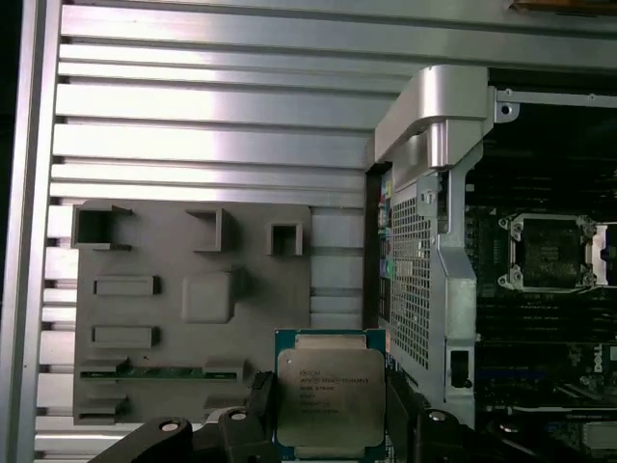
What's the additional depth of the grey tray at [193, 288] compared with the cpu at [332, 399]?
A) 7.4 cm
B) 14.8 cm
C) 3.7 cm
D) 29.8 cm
A)
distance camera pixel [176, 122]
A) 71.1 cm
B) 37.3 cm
B)
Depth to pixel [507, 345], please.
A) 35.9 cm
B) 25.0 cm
A)
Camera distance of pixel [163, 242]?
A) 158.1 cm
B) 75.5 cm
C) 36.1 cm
C)
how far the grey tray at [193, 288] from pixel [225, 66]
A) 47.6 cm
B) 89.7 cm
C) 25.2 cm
C)
